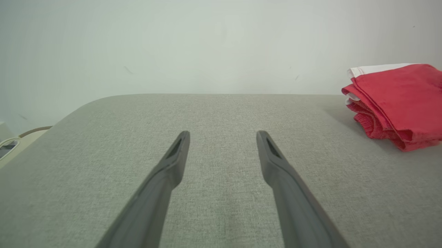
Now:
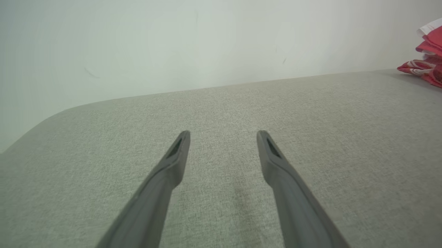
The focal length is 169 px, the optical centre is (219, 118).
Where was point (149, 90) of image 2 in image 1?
[173, 89]
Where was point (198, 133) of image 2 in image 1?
[215, 127]
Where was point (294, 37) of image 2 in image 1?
[307, 58]
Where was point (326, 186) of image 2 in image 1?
[306, 174]
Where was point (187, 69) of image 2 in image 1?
[209, 76]
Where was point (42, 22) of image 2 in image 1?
[95, 23]
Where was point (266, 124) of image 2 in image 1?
[269, 127]
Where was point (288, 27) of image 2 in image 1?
[302, 49]
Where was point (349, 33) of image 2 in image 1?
[359, 59]
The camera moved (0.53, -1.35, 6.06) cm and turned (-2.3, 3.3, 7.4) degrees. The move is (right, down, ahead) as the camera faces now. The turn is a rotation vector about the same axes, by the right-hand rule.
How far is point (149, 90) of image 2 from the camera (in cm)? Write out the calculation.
In image 1: (173, 89)
Lens distortion: small
With the camera's turn undone = (173, 89) rotated by (2.3, -3.3, -7.4) degrees = (158, 88)
Disparity in x = 158 - 149 = 9 px, too small to triangulate
Depth by eye ≈ 47.2 cm
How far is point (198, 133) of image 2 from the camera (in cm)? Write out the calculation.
In image 1: (215, 127)
Lens distortion: small
With the camera's turn undone = (215, 127) rotated by (2.3, -3.3, -7.4) degrees = (206, 121)
Disparity in y = 121 - 133 = -12 px
Pixels from centre = 121 - 118 = 3 px
Depth = (focal length * move down - pixels from centre * move ahead) / disparity = (169 * (-1.35) - 3 * 6.06) / (-12) = (-228.15 - 18.18) / (-12) = -246.33 / (-12) = 20.5 cm
